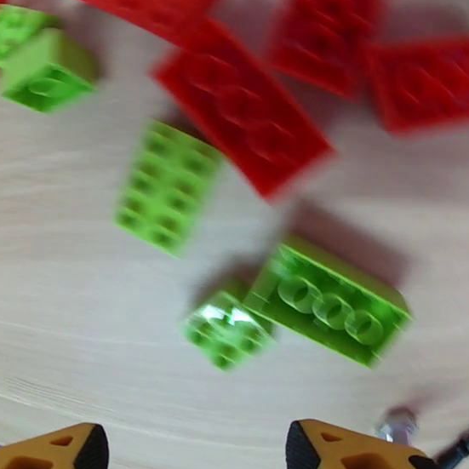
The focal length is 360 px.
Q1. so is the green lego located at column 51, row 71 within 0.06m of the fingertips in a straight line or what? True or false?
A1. False.

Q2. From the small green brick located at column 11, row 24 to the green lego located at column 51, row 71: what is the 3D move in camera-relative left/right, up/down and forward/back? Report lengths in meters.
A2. Right 0.026m, then down 0.032m, then forward 0.002m.

